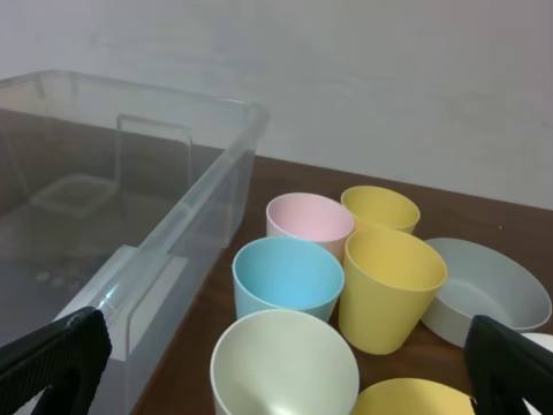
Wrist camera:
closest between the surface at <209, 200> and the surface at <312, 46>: surface at <209, 200>
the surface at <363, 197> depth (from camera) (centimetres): 38.1
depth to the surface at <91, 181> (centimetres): 48.2
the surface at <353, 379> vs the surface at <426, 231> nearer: surface at <353, 379>
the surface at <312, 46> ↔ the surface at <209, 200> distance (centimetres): 37.5
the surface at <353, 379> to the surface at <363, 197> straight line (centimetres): 21.9
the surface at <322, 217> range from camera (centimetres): 34.9
